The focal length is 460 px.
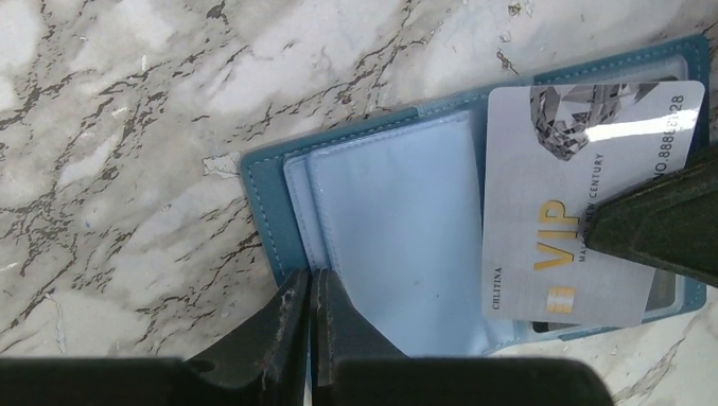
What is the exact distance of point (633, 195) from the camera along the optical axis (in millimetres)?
139

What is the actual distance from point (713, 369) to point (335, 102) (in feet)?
0.79

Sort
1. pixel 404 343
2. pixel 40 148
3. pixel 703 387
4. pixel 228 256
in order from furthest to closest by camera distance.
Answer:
pixel 703 387
pixel 404 343
pixel 228 256
pixel 40 148

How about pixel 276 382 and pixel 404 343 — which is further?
pixel 404 343

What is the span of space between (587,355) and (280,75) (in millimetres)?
177

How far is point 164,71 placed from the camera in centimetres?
12.6

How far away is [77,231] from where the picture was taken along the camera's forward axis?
0.13m

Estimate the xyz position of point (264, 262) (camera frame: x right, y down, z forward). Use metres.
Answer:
(-0.031, 0.019, 0.148)

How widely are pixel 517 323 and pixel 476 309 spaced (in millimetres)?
22

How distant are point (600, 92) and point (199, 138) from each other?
0.12 m

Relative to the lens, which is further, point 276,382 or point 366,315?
point 366,315

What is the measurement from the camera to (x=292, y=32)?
0.13 metres

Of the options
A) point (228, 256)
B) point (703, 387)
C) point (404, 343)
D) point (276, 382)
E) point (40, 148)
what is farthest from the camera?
point (703, 387)

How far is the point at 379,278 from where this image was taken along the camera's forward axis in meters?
0.16

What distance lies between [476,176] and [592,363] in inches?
4.54

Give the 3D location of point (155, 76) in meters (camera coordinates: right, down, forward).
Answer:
(-0.057, -0.035, 0.126)

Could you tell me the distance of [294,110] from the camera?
5.50 inches

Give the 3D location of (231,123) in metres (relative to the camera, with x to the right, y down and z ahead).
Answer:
(-0.038, -0.023, 0.135)

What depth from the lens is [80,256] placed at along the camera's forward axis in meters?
0.13

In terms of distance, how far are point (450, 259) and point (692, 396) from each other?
0.578 feet

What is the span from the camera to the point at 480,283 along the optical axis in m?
0.17

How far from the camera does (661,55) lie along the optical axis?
0.16 m
